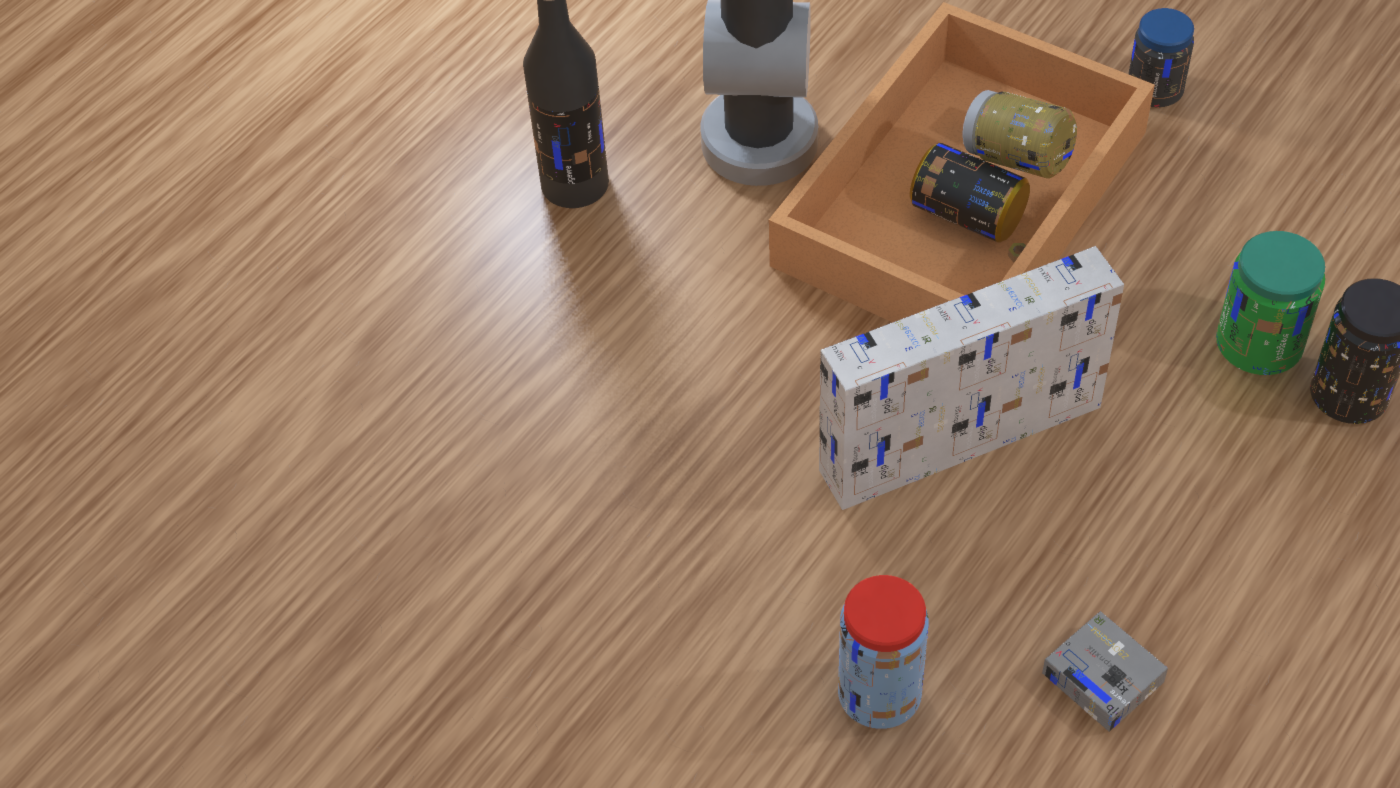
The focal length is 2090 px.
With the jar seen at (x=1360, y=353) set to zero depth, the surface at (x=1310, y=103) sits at 0.36 meters.
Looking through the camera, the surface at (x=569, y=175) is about 2.26 meters away.
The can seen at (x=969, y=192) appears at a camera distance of 2.20 meters.
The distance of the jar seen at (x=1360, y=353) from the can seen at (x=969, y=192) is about 0.44 meters.
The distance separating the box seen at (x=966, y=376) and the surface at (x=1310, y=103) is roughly 0.66 meters.
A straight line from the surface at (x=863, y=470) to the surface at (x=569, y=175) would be 0.50 meters long.
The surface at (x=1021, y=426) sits 2.07 meters from the camera.
